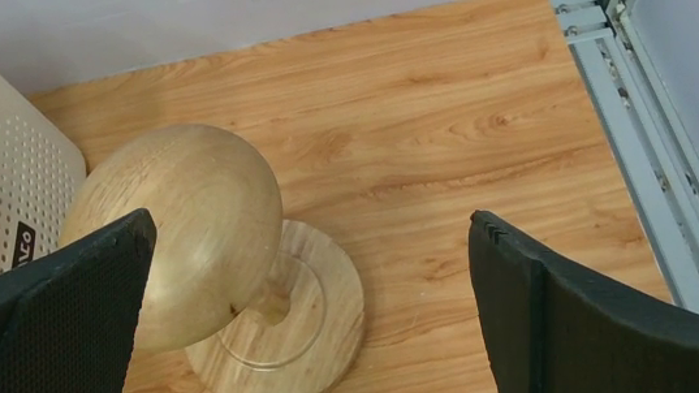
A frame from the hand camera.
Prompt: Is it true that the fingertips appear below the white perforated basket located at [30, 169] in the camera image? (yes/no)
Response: yes

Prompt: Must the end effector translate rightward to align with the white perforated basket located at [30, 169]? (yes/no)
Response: no

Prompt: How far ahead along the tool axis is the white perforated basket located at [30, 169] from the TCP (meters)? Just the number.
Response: 0.20

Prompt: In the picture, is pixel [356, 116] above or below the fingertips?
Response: above

